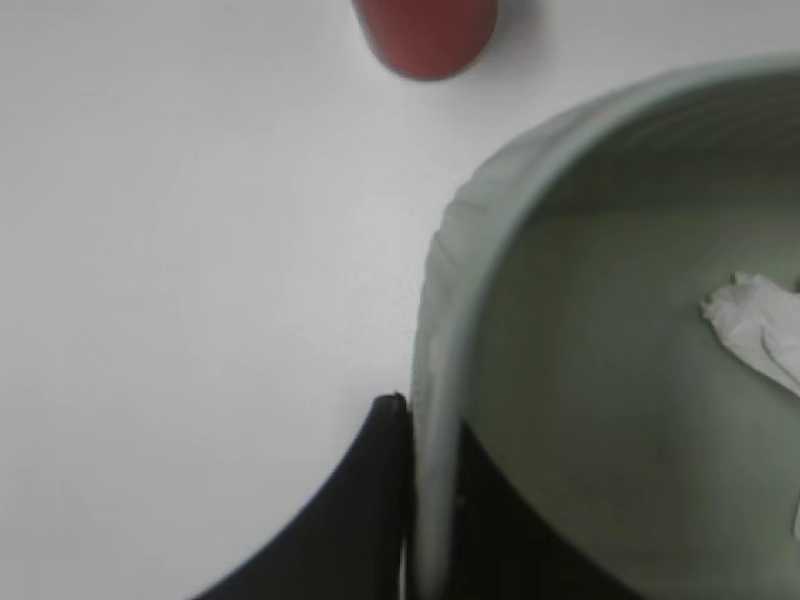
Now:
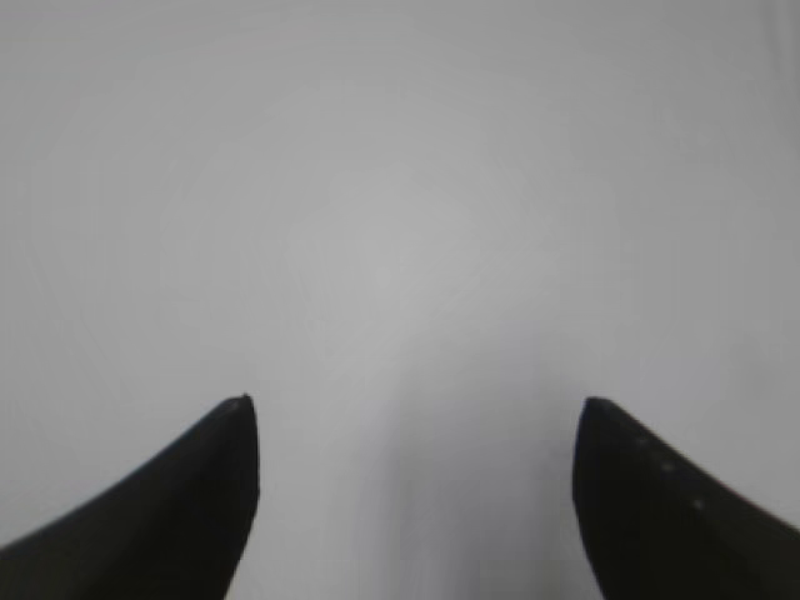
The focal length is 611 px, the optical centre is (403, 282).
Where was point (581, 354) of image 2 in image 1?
out of view
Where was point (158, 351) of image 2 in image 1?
out of view
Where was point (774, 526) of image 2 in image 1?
on the gripper
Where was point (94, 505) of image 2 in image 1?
on the gripper
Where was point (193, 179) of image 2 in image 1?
out of view
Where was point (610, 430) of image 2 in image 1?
on the gripper
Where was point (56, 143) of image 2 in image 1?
out of view
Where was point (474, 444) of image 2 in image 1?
out of view
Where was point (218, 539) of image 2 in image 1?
on the gripper
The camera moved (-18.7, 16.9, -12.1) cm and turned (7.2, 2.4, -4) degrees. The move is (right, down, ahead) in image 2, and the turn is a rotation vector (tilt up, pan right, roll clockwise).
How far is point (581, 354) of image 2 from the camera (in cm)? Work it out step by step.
Match in image 1: out of view, so can't triangulate
Depth ~ 33.0 cm
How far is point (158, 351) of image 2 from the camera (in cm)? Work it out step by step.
Match in image 1: out of view, so can't triangulate
Depth ~ 34.3 cm
